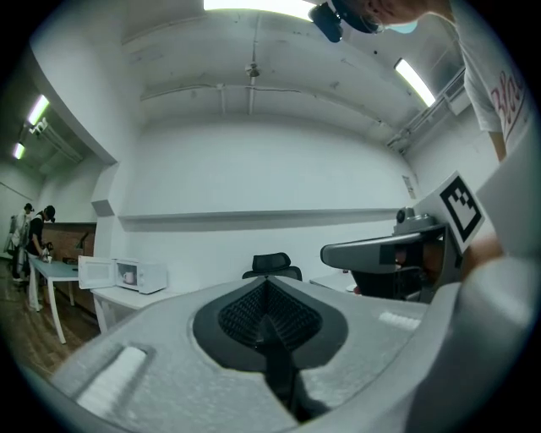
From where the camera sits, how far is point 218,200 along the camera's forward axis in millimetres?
1201

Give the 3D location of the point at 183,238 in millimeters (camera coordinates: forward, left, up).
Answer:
(1176, 891, -257)

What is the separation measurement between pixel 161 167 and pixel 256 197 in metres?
1.221

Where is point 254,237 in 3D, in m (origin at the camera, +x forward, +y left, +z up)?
(1.302, 0.149, -0.238)

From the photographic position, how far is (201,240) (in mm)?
1204

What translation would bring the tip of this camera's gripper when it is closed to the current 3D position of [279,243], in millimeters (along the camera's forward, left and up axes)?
(1210, -99, -251)

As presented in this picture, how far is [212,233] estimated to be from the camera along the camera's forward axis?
4.075 ft

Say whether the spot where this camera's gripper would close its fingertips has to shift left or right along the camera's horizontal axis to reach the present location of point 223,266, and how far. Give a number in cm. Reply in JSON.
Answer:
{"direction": "left", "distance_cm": 45.7}

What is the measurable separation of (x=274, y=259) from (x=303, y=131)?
188.5cm

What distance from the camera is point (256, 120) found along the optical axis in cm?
166.3

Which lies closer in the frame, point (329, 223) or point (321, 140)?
point (329, 223)

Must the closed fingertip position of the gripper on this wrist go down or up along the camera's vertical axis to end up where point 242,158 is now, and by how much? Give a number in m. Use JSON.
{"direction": "up", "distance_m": 0.705}

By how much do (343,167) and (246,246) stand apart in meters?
1.706

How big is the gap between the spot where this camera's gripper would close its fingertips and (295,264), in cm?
128.7

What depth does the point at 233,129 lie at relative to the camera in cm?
153.0

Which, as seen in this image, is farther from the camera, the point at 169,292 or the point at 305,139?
the point at 305,139

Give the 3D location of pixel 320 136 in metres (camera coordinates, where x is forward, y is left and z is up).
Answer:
(1.787, -0.832, 1.257)

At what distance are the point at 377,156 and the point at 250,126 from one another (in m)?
2.500

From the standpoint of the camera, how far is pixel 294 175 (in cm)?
144.4

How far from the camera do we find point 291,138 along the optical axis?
164.6cm

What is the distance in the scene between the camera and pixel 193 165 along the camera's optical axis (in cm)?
127.2

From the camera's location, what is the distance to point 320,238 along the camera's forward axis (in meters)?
1.406

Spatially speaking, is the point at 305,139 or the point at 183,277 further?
the point at 305,139

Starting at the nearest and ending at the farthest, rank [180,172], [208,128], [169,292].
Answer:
1. [169,292]
2. [180,172]
3. [208,128]

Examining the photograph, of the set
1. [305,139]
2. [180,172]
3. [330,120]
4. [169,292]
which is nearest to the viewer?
[169,292]

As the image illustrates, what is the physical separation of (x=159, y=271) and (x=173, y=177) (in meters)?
0.978

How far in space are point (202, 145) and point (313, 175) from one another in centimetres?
143.8
